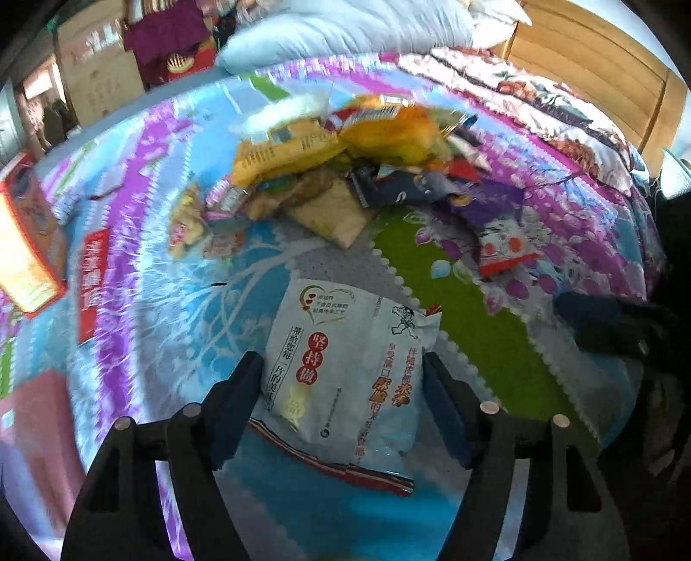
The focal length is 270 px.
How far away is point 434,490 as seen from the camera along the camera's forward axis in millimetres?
92

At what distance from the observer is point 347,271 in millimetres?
171

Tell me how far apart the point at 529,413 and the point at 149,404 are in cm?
21.2

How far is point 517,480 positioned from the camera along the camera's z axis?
9.0cm

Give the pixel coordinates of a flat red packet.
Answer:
(94, 281)

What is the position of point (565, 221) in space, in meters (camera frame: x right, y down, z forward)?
(0.247, -0.069, 0.219)

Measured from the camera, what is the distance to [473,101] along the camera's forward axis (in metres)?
0.454

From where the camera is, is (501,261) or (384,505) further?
(501,261)

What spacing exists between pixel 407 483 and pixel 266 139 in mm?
229

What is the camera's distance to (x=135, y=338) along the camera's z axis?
0.415ft

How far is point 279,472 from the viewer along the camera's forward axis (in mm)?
96

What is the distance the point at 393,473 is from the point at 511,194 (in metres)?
0.256

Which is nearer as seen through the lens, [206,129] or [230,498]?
[230,498]

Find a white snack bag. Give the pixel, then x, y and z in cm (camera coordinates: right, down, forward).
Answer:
[345,371], at (0.0, 3.6, 10.1)

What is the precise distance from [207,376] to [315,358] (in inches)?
2.70

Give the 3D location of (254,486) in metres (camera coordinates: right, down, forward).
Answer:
(-0.042, 0.095, 0.090)

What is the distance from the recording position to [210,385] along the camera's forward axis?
0.120 meters

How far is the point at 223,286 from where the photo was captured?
0.160 metres

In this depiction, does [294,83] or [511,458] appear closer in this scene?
[511,458]

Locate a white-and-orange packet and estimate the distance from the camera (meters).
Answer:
(505, 250), 0.162 meters

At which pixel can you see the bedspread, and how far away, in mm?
(496, 345), 136 mm
